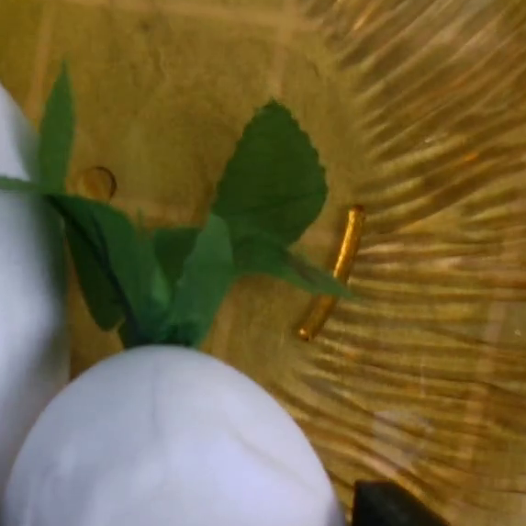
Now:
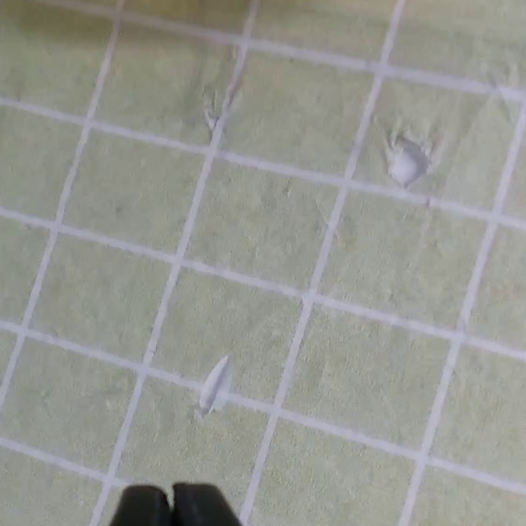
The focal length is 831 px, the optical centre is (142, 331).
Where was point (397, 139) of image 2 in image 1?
out of view
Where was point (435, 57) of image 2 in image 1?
out of view
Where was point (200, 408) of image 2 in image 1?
out of view
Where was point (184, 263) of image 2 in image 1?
out of view
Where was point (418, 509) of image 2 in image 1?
out of view
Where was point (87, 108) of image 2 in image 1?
out of view
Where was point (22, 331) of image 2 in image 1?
out of view
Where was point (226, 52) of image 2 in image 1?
out of view
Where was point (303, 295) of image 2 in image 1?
out of view
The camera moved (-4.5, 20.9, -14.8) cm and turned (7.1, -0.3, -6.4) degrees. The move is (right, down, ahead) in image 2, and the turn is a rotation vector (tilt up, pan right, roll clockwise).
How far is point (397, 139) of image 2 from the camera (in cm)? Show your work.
Same point in image 1: out of view, so can't triangulate
Depth by eye ≈ 28.8 cm
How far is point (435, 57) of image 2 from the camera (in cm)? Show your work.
Same point in image 1: out of view, so can't triangulate
Depth by eye ≈ 28.9 cm
